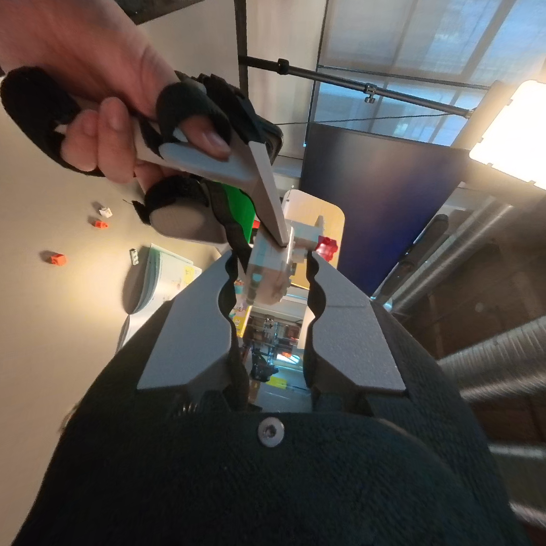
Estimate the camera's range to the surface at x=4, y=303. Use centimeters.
~20.8 cm

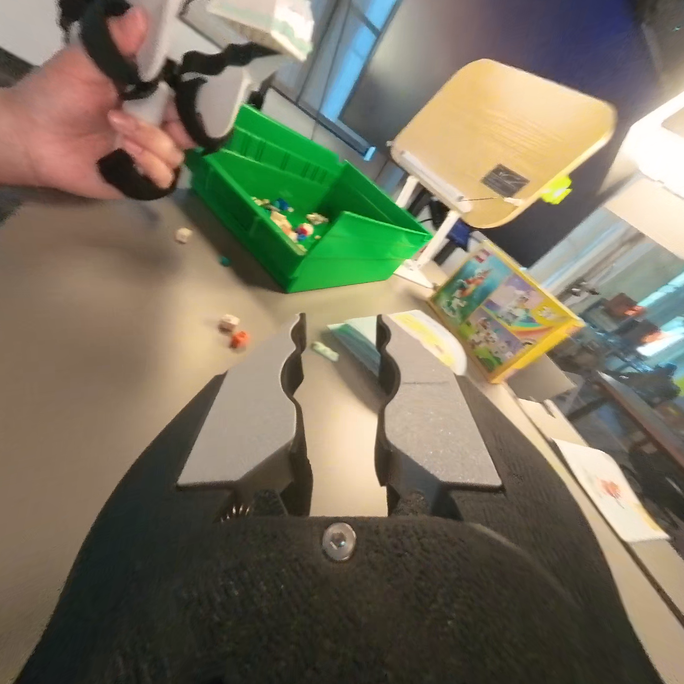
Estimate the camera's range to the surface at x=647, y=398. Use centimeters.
~424.5 cm

